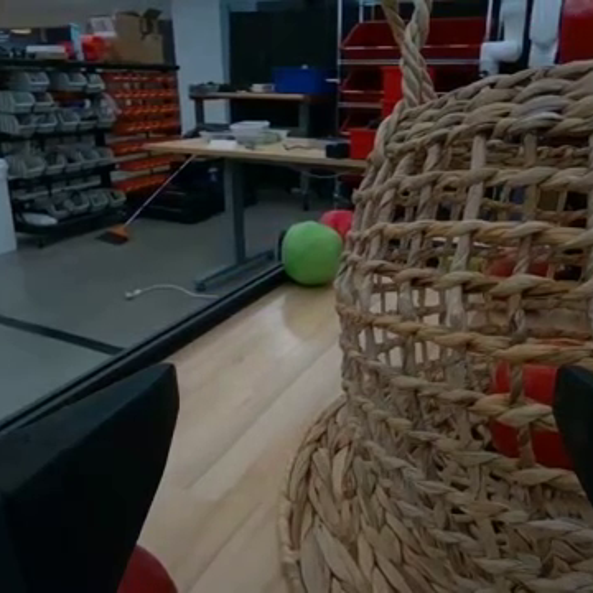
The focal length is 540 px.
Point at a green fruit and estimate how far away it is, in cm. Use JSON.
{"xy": [312, 246], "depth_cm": 61.5}
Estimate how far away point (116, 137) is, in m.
3.685
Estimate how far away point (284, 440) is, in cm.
36.7
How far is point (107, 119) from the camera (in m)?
3.573
